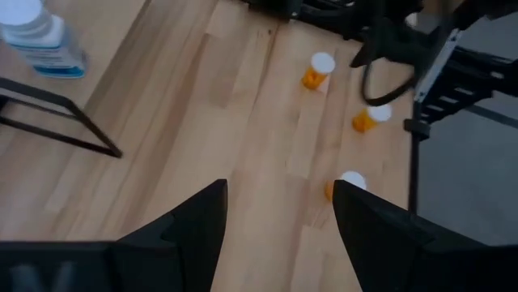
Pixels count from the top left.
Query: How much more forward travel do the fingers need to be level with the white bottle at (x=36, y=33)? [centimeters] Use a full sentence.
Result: Measured along the approach axis, the fingertips are short of the white bottle at (x=36, y=33) by 16.5 cm.
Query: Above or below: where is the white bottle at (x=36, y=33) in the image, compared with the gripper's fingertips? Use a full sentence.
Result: The white bottle at (x=36, y=33) appears above the gripper's fingertips in the image.
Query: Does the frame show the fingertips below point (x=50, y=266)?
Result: No.
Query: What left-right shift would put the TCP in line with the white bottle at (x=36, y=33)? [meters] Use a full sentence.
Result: The off-center distance of the white bottle at (x=36, y=33) from the gripper centerline is 0.218 m to the left.
